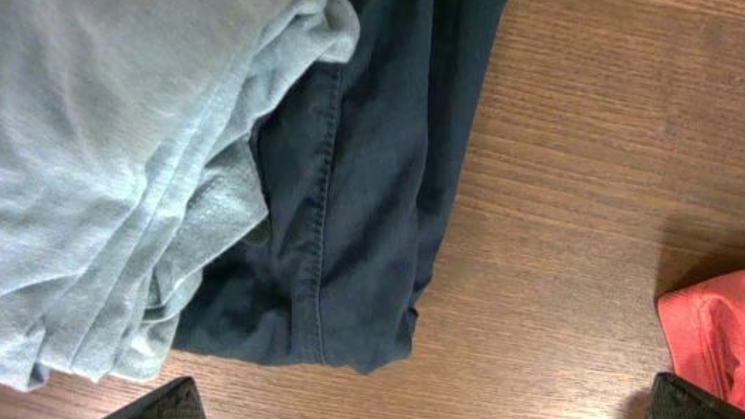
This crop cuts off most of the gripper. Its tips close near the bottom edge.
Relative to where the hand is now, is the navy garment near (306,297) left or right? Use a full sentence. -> In this image, the navy garment near (306,297) sits on the gripper's left.
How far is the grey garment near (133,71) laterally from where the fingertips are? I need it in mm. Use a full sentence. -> Laterally, the grey garment near (133,71) lies away from the gripper tips by 77 mm to the left.
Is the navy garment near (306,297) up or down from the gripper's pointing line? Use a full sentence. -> To aim directly at the navy garment near (306,297), the end effector must shift, in its own frame, down.
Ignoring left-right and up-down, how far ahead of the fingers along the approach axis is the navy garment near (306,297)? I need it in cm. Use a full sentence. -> The axial distance from the jaws to the navy garment near (306,297) is 8.2 cm.
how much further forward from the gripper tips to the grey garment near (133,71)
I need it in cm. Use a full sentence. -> Ignoring sideways offset, the grey garment near (133,71) is ahead of the fingertips along the gripper's pointing direction by 5.5 cm.
